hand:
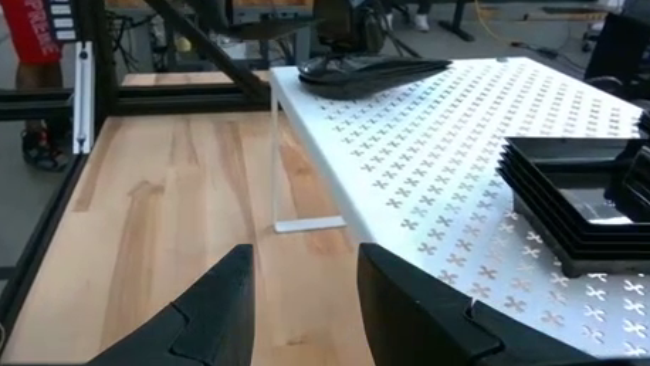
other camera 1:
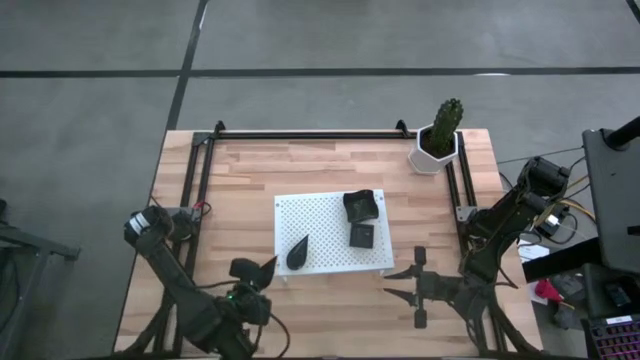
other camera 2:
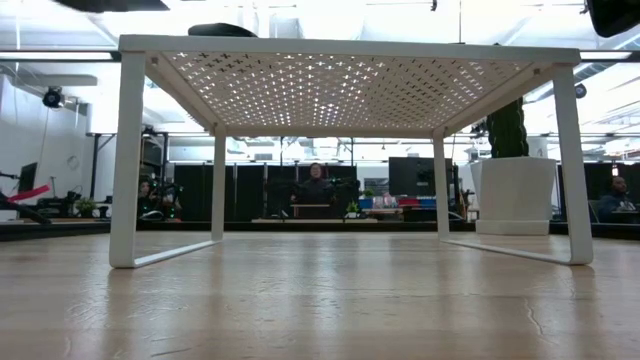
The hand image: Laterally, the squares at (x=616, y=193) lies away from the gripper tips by 0.136 m to the right.
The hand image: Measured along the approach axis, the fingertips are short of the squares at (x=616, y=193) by 0.088 m.
